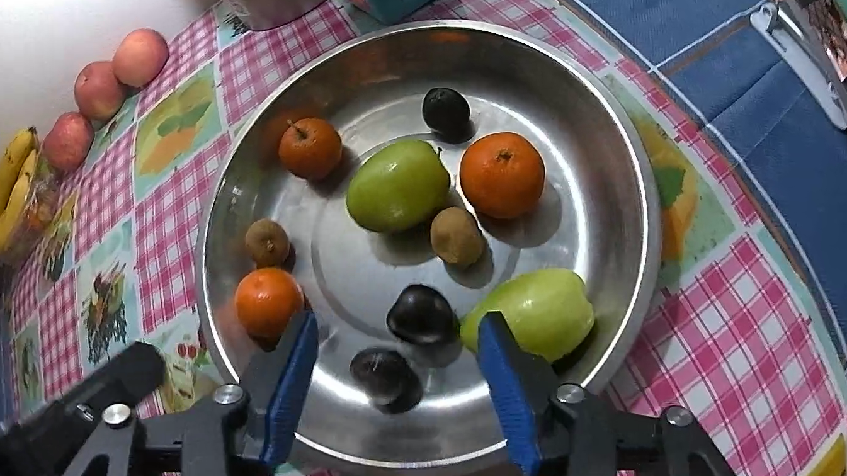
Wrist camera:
**Question:** Along the image's horizontal, which way should someone push the brown kiwi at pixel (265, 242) to move it toward the green fruit at pixel (402, 185), left or right?
[1] left
[2] right
**Answer:** 2

**Question:** Which word wrongly describes where the brown kiwi is relative to the green fruit at pixel (402, 185), left or right?
[1] left
[2] right
**Answer:** 2

